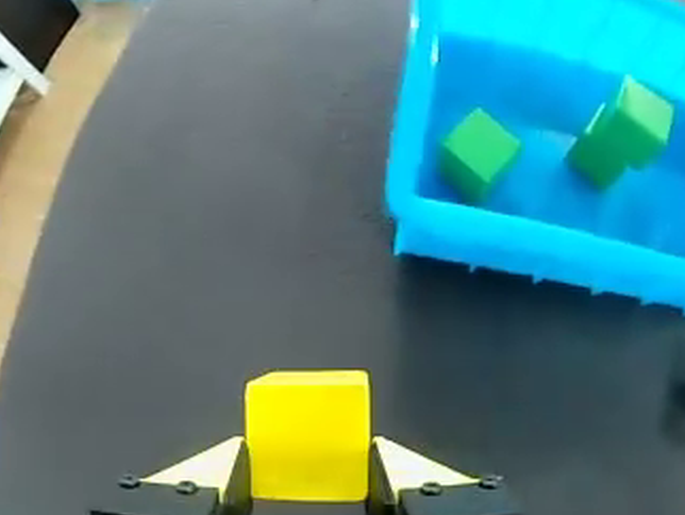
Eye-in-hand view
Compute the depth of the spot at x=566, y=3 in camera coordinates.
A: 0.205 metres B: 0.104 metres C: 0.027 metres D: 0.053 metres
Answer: A
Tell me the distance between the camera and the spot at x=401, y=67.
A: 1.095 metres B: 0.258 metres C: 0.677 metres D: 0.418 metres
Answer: B
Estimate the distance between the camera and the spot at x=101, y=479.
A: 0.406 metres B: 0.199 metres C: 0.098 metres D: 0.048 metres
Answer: B
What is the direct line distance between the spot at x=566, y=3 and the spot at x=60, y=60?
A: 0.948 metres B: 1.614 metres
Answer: B
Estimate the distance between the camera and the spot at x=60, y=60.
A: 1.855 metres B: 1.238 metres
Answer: B
